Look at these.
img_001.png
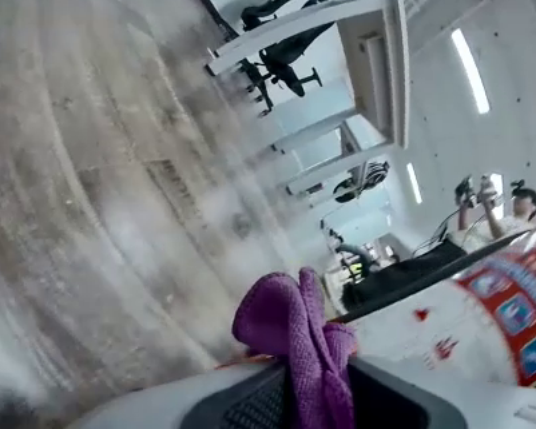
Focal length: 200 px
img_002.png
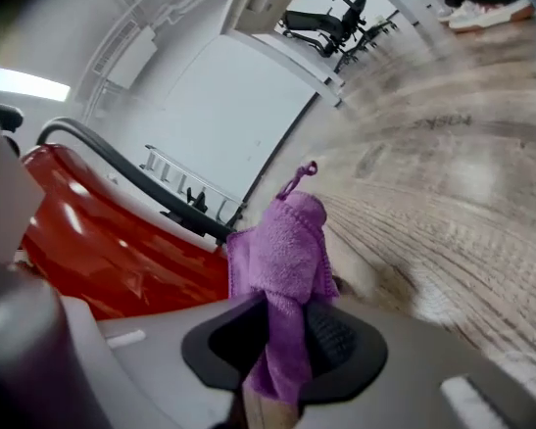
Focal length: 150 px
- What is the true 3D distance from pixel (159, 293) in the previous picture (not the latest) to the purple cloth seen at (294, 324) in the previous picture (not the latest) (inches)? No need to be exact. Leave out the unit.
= 5
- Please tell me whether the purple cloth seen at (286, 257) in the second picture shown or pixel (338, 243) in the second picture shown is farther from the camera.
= pixel (338, 243) in the second picture shown
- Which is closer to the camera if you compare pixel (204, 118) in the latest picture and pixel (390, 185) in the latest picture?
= pixel (390, 185) in the latest picture
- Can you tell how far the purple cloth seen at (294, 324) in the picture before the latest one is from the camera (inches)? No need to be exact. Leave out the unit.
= 3
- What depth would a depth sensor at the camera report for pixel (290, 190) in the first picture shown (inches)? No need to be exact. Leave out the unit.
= 46
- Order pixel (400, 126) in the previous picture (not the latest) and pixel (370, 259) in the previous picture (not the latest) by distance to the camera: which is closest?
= pixel (400, 126) in the previous picture (not the latest)
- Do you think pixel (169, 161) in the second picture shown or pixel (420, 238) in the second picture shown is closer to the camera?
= pixel (420, 238) in the second picture shown
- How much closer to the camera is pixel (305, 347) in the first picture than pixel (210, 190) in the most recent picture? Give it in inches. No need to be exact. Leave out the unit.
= 88
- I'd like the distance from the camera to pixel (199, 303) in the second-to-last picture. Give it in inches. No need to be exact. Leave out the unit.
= 8
